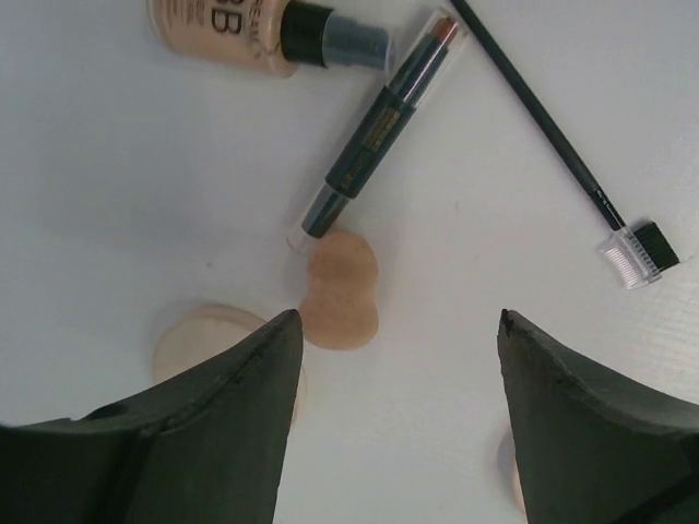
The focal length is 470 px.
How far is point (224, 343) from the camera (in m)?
0.25
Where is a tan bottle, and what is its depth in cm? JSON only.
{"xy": [268, 35], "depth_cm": 17.4}
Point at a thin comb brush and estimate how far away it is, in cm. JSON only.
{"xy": [638, 251], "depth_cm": 20.3}
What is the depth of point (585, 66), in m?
0.19
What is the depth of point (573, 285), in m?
0.22
